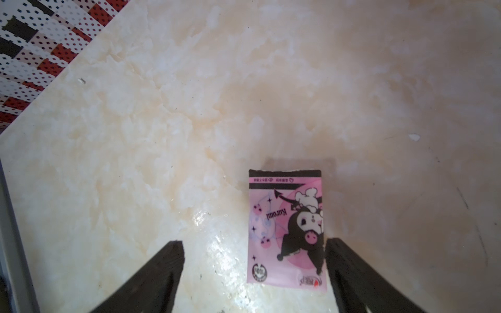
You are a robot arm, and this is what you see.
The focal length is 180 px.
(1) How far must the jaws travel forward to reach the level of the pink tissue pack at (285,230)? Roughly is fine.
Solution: Roughly 2 cm ahead of the tips.
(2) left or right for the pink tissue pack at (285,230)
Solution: The pink tissue pack at (285,230)? right.
